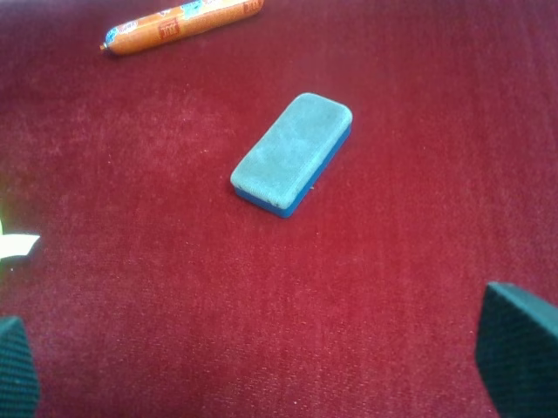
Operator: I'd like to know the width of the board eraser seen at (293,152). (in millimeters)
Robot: around 57 millimeters
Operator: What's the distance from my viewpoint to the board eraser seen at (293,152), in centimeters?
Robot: around 43.3 centimeters
